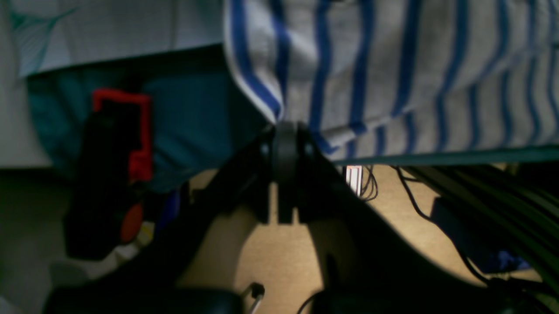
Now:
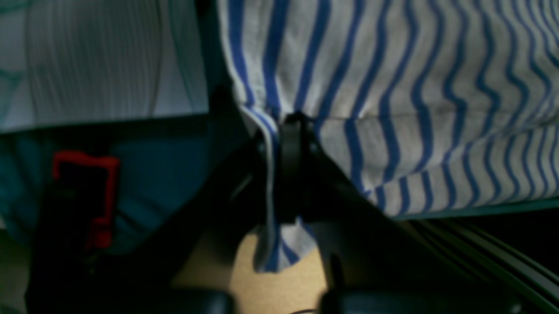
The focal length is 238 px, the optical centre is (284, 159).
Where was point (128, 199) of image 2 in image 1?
[161, 136]
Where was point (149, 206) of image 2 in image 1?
[179, 143]
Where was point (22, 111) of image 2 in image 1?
[59, 51]
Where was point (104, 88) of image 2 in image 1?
[128, 23]
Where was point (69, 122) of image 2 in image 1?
[102, 60]
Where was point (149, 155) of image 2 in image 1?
[175, 93]
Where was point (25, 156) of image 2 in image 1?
[70, 96]
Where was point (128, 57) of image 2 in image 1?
out of view
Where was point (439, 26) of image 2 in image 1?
out of view
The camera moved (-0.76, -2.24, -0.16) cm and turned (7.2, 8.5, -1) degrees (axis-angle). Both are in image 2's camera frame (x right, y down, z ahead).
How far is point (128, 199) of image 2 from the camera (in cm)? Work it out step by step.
In image 1: (161, 136)
Lens distortion: small
Without the rotation = (161, 136) rotated by (-7.2, -8.5, 1) degrees = (113, 163)
Shift in y = 163 - 199 = -36 px
Pixels from centre = 163 - 159 = 4 px
Depth = (focal length * move down - pixels from centre * move ahead) / shift = (238 * (-2.24) - 4 * (-0.16)) / (-36) = (-533.12 - (-0.64)) / (-36) = -532.48 / (-36) = 14.8 cm
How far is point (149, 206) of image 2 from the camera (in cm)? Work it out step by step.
In image 1: (179, 143)
Lens distortion: small
Without the rotation = (179, 143) rotated by (-7.2, -8.5, 1) degrees = (134, 171)
Shift in y = 171 - 206 = -35 px
Pixels from centre = 171 - 159 = 12 px
Depth = (focal length * move down - pixels from centre * move ahead) / shift = (238 * (-2.24) - 12 * (-0.16)) / (-35) = (-533.12 - (-1.92)) / (-35) = -531.2 / (-35) = 15.2 cm
